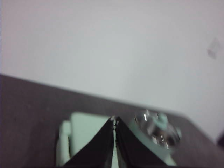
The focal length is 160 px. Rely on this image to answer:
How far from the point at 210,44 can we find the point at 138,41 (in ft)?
1.53

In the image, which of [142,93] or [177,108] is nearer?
[142,93]

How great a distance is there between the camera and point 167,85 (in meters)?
1.00

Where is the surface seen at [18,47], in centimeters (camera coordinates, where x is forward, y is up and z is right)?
(64.3, 14.9, -38.5)

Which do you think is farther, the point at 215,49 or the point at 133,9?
the point at 215,49

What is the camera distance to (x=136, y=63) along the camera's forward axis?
0.85m

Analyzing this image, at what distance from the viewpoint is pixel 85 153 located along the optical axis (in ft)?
0.25

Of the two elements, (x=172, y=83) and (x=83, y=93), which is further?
(x=172, y=83)

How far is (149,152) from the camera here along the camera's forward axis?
7.5 centimetres

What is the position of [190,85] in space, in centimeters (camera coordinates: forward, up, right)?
(105.7, -1.0, 50.2)

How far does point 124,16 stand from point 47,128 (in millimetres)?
557

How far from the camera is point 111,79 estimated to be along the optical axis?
33.51 inches

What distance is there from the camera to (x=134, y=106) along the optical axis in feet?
3.10

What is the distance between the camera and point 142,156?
7.2 centimetres

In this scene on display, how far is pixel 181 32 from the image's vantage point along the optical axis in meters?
0.85

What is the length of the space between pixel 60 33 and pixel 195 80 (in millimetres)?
866

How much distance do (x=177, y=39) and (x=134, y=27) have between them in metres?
0.26
